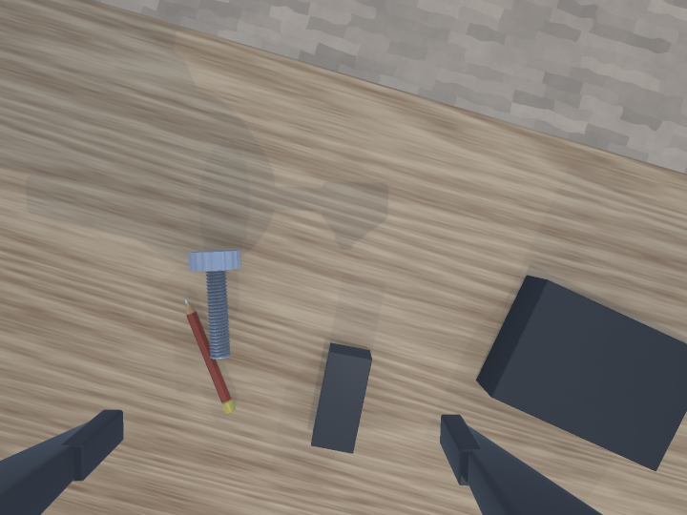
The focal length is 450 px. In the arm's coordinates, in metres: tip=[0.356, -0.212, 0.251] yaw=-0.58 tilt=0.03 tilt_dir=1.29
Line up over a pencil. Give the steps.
Pencil: at (208, 360)
Going straight down, the gripper lands at: (318, 307)
Offset right in the picture ≈ -0.087 m
Offset up in the picture ≈ -0.044 m
Picture right, in the arm's axes = (cos(yaw), sin(yaw)) = (cos(-0.58), sin(-0.58)) = (0.836, -0.548)
Picture up, in the arm's axes = (-sin(yaw), cos(yaw)) = (0.548, 0.836)
Move = offset right × picture right + offset up × picture up = -0.087 × (0.836, -0.548) + (-0.044) × (0.548, 0.836) = (-0.097, 0.011) m
Target = tip + move = (0.356, -0.212) + (-0.097, 0.011) = (0.259, -0.201) m
Distance to move = √((-0.097)² + 0.011²) = 0.098 m
Already lined up (within 0.02 m)? 0.098 ≥ 0.02, so no
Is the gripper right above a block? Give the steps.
Block: at (342, 398)
Going straight down, the gripper lands at: (318, 307)
Offset right in the picture ≈ 0.021 m
Offset up in the picture ≈ -0.064 m
Picture right, in the arm's axes = (cos(yaw), sin(yaw)) = (cos(-0.58), sin(-0.58)) = (0.836, -0.548)
Picture up, in the arm's axes = (-sin(yaw), cos(yaw)) = (0.548, 0.836)
Move = offset right × picture right + offset up × picture up = 0.021 × (0.836, -0.548) + (-0.064) × (0.548, 0.836) = (-0.018, -0.065) m
Target = tip + move = (0.356, -0.212) + (-0.018, -0.065) = (0.338, -0.277) m
Distance to move = √((-0.018)² + (-0.065)²) = 0.067 m
Lined up (within 0.02 m)? 0.067 ≥ 0.02, so no
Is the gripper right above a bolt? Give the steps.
Bolt: at (217, 294)
Going straight down, the gripper lands at: (318, 307)
Offset right in the picture ≈ -0.076 m
Offset up in the picture ≈ 0.014 m
Picture right, in the arm's axes = (cos(yaw), sin(yaw)) = (cos(-0.58), sin(-0.58)) = (0.836, -0.548)
Picture up, in the arm's axes = (-sin(yaw), cos(yaw)) = (0.548, 0.836)
Move = offset right × picture right + offset up × picture up = -0.076 × (0.836, -0.548) + 0.014 × (0.548, 0.836) = (-0.056, 0.053) m
Target = tip + move = (0.356, -0.212) + (-0.056, 0.053) = (0.300, -0.159) m
Distance to move = √((-0.056)² + 0.053²) = 0.077 m
Lined up (within 0.02 m)? 0.077 ≥ 0.02, so no
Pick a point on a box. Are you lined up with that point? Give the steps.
Box: at (589, 371)
Going straight down, the gripper lands at: (318, 307)
Offset right in the picture ≈ 0.202 m
Offset up in the picture ≈ -0.036 m
Picture right, in the arm's axes = (cos(yaw), sin(yaw)) = (cos(-0.58), sin(-0.58)) = (0.836, -0.548)
Picture up, in the arm's axes = (-sin(yaw), cos(yaw)) = (0.548, 0.836)
Move = offset right × picture right + offset up × picture up = 0.202 × (0.836, -0.548) + (-0.036) × (0.548, 0.836) = (0.149, -0.141) m
Target = tip + move = (0.356, -0.212) + (0.149, -0.141) = (0.505, -0.353) m
Distance to move = √(0.149² + (-0.141)²) = 0.205 m
Lined up (within 0.02 m)? 0.205 ≥ 0.02, so no
